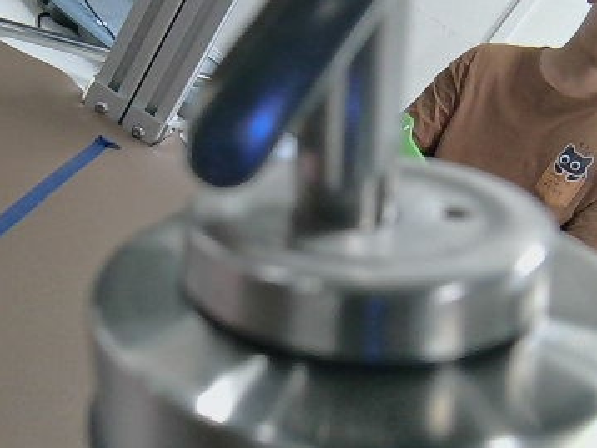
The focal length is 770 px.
(1) Find the distance between point column 212, row 438 and the camera.
a: 18 centimetres
b: 71 centimetres
c: 36 centimetres
Solution: a
(2) Tell me how far into the scene point column 14, row 160 sits, measured from the camera.
a: 48 centimetres
b: 29 centimetres
Solution: a
(3) Say whether point column 212, row 102 sits closer to the lens than point column 62, row 288 does.
a: Yes
b: No
Solution: a
(4) What's the camera's distance to point column 356, row 257?
a: 20 centimetres
b: 42 centimetres
Solution: a
(5) Compute the depth of point column 225, row 438 in camera coordinates.
a: 18 centimetres
b: 160 centimetres
c: 77 centimetres
d: 37 centimetres
Solution: a
(6) Estimate depth: point column 14, row 308.
a: 18 centimetres
b: 37 centimetres
Solution: b
